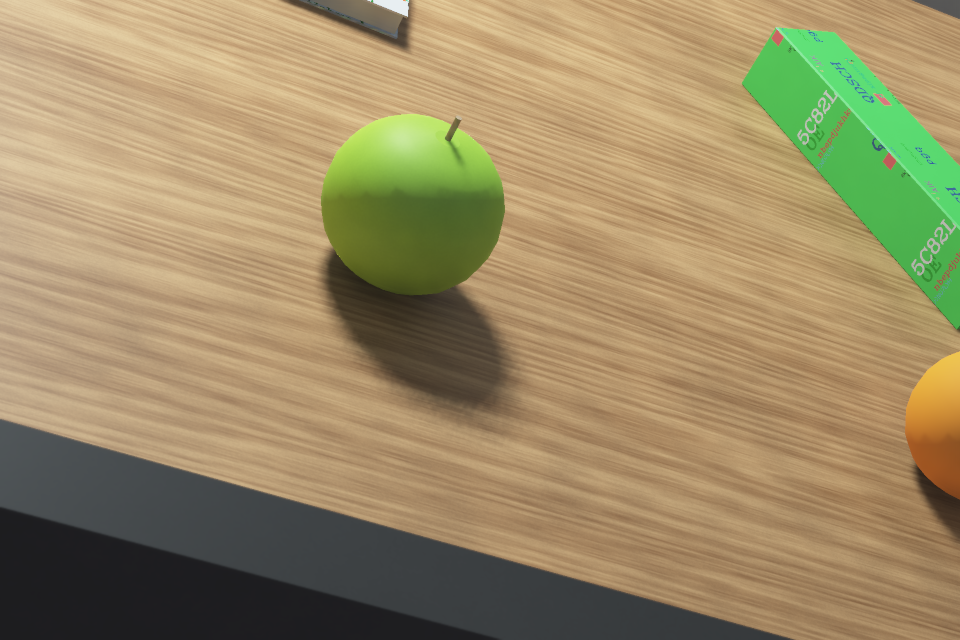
As seen in the photo, which lies farther from the camera: pixel (x=418, y=203) or pixel (x=301, y=543)? Use a full sentence.
Answer:
Between pixel (x=418, y=203) and pixel (x=301, y=543), the object deeper in the scene is pixel (x=418, y=203).
What is the distance between the camera and pixel (x=73, y=486)? Use a full sentence.
Answer:
From where the picture was taken, pixel (x=73, y=486) is about 34.1 cm away.
How far away does pixel (x=433, y=281) sit from the point where this was shot? Use a full sentence.
Answer:
Looking through the camera, pixel (x=433, y=281) is about 78.3 cm away.
Pixel (x=828, y=55): less than 50 cm from camera? Return a boolean.
Answer:
false
What's the range from the camera to pixel (x=919, y=396)? Use a full sentence.
Answer:
Measured from the camera, pixel (x=919, y=396) is 85.6 cm away.
Estimate how far from the lens pixel (x=440, y=242) is. Use a full sentence.
Answer:
Looking through the camera, pixel (x=440, y=242) is about 77.0 cm away.
